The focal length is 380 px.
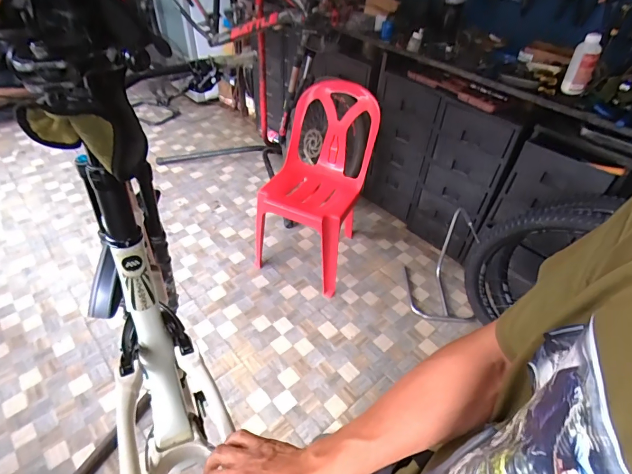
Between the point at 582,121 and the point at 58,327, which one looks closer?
the point at 582,121

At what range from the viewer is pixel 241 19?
2.367 m

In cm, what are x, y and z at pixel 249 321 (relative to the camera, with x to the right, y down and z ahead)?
(-28.6, 36.4, 164.8)

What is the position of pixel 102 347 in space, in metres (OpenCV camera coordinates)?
(-0.817, 0.422, 1.456)

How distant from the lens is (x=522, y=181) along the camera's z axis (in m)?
1.541

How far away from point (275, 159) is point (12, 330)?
1.687 m

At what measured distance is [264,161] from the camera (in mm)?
2390

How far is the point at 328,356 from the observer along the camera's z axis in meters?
1.522

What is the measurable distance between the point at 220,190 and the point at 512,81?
5.203 feet

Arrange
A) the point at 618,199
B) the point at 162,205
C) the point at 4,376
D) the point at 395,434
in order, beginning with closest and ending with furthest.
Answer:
the point at 395,434, the point at 618,199, the point at 4,376, the point at 162,205

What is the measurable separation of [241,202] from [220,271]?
0.555 metres

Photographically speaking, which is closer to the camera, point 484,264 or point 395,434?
point 395,434

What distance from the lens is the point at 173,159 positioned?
2521mm

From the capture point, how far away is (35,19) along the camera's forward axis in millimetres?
327

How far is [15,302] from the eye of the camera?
5.334 feet

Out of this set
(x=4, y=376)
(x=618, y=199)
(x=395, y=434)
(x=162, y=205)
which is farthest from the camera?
(x=162, y=205)

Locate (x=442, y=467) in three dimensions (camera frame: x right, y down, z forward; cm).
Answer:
(13.1, 23.9, 39.5)

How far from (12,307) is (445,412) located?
6.182 ft

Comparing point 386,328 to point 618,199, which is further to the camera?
point 386,328

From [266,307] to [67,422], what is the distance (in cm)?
80.9

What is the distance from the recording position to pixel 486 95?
1.576 metres

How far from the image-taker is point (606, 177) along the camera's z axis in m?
1.250

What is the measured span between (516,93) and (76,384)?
1969mm
